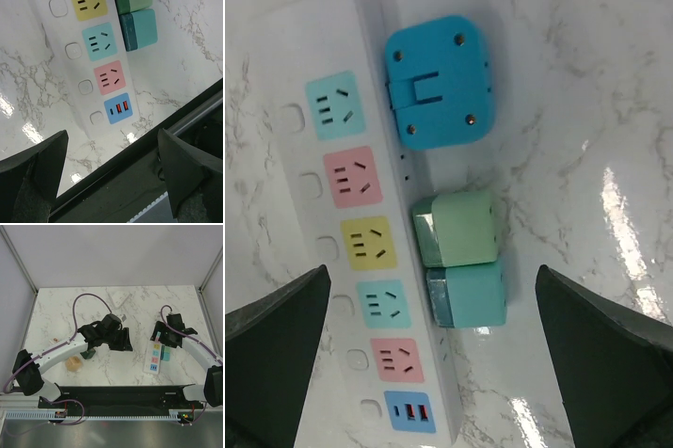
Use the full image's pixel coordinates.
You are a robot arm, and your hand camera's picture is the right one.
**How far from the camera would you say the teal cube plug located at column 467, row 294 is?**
approx. 22.3 cm

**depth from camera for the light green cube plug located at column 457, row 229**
approx. 21.4 cm

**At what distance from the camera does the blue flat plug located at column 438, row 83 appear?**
approx. 19.6 cm

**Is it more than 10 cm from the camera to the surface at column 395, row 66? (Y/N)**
Y

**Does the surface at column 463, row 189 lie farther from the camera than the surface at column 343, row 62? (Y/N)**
Y

